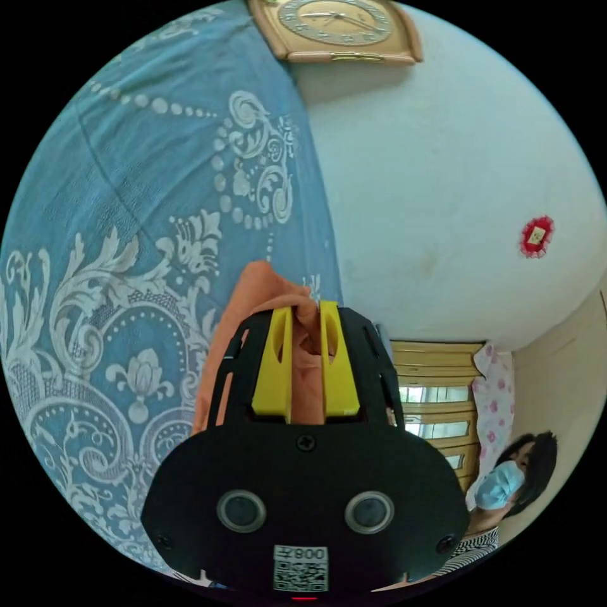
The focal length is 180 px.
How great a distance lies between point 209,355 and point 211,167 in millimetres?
206

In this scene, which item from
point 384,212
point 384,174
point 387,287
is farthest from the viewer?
point 387,287

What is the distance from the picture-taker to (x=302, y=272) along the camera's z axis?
0.432 metres

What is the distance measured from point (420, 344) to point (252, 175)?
2.078 meters

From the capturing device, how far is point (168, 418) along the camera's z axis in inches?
4.62

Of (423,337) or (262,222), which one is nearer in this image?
(262,222)

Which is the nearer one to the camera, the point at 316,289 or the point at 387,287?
the point at 316,289

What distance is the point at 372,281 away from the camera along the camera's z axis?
1048 millimetres

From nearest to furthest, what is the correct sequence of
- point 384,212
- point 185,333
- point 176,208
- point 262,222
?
1. point 176,208
2. point 185,333
3. point 262,222
4. point 384,212

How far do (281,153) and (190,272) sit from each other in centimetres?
30.0

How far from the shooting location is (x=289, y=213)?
0.332 meters

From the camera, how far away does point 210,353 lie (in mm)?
173

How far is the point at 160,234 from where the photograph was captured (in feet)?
0.360

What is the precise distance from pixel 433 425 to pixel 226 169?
88.21 inches

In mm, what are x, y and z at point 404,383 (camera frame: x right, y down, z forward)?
(1012, 748, 1561)

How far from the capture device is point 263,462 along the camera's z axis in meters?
0.041

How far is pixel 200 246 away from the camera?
0.154 metres

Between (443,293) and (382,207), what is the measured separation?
0.787 metres

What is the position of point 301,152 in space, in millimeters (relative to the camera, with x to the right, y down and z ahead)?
(-10, -400, 346)

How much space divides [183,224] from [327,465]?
0.637 ft

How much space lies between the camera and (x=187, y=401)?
143 mm

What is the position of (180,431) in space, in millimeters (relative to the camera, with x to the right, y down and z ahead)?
(-128, 124, 127)

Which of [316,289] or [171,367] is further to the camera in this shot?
[316,289]
